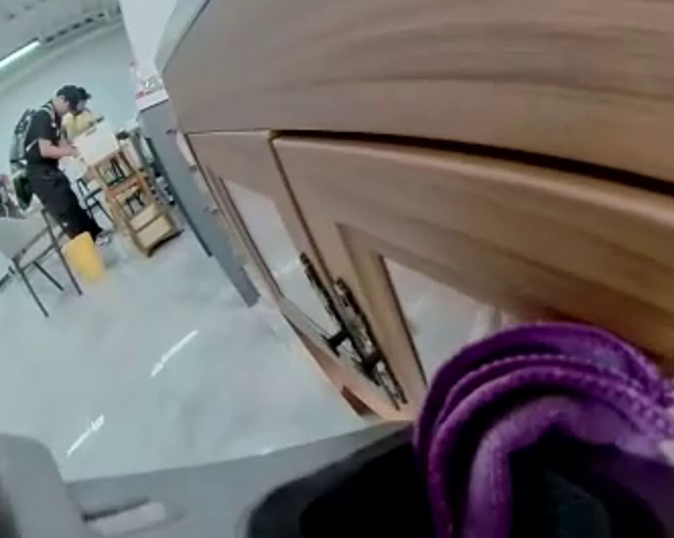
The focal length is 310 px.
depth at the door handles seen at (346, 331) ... 24.4 cm
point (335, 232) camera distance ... 16.3 cm
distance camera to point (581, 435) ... 6.2 cm
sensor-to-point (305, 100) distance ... 11.8 cm
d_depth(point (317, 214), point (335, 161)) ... 4.7 cm
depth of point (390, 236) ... 12.8 cm
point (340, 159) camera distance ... 11.6 cm
